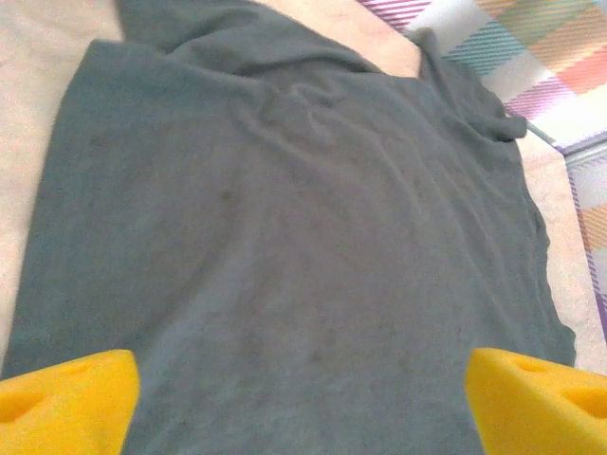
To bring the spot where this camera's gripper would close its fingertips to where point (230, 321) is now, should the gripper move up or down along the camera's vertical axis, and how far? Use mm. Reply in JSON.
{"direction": "down", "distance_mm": 30}

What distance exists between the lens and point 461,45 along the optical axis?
55.1cm

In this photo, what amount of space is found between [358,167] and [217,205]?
165 mm

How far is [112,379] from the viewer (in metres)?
0.083

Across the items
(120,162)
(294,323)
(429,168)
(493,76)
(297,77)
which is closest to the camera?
(120,162)

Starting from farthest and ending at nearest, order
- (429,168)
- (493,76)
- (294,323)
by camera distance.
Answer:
1. (493,76)
2. (429,168)
3. (294,323)

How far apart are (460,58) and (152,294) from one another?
0.571m

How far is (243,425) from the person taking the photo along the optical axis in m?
0.245

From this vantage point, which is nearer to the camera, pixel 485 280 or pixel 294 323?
pixel 294 323

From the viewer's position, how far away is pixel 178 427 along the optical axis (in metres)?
0.223

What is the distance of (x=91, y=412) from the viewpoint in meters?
0.075

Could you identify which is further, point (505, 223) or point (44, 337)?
point (505, 223)

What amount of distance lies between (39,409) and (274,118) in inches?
11.94

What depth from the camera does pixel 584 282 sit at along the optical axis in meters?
0.632

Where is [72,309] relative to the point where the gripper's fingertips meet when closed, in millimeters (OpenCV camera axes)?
(-130, 11, 118)

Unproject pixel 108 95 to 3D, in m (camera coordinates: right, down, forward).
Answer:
(-0.132, -0.093, 0.257)

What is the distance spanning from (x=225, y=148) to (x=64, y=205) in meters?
0.123

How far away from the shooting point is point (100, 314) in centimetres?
21.8

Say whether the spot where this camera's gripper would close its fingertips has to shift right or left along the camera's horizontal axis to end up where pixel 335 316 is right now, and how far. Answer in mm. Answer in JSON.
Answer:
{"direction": "right", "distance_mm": 30}

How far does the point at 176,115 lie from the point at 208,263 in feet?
0.382

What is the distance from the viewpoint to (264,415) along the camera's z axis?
25.5cm

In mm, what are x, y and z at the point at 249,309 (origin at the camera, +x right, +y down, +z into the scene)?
(-35, 59, 271)

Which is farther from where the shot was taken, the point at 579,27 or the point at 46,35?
the point at 579,27

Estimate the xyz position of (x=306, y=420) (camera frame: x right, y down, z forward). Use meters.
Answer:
(0.006, 0.141, 0.271)

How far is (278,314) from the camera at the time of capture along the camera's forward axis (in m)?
0.284

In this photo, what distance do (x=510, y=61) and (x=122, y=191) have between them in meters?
0.604

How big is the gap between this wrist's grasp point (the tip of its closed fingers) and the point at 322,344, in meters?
0.213
